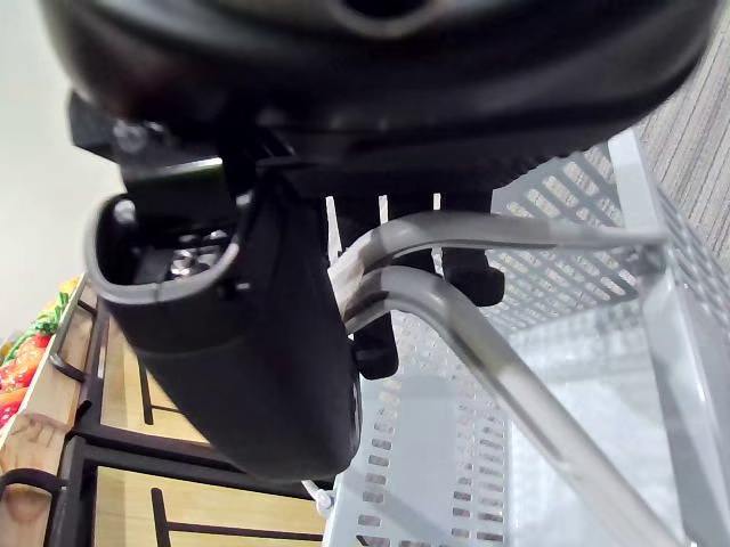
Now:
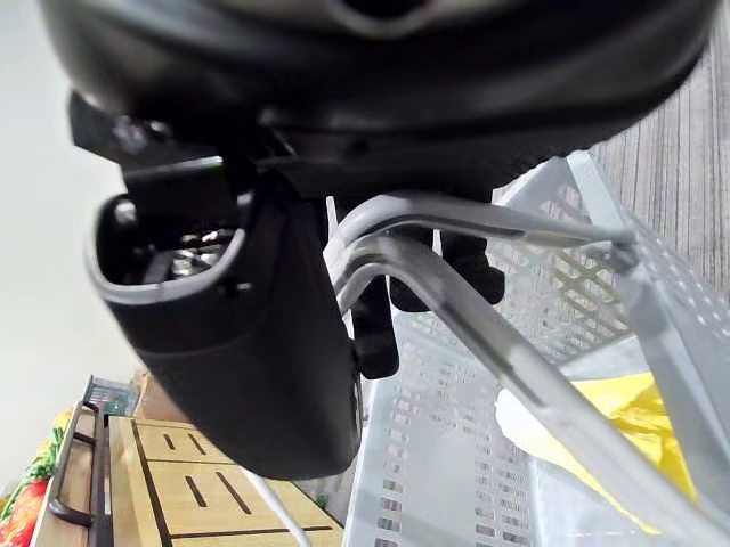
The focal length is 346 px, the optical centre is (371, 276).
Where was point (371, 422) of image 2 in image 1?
hidden
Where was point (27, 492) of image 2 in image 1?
[31, 343]
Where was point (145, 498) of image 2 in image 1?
[134, 370]
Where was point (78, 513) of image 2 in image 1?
[74, 369]
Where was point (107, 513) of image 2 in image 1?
[100, 376]
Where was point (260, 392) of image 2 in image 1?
on the gripper
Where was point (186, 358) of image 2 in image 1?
on the gripper
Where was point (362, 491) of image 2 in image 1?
hidden
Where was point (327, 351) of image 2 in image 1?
on the gripper
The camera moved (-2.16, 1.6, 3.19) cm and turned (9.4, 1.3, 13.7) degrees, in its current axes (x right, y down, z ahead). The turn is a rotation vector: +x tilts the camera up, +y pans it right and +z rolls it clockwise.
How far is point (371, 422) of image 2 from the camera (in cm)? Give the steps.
In image 1: hidden, so can't triangulate
Estimated depth ≈ 26.4 cm
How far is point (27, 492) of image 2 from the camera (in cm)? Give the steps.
In image 1: (31, 343)
Lens distortion: too large to triangulate
Estimated depth ≈ 59.5 cm
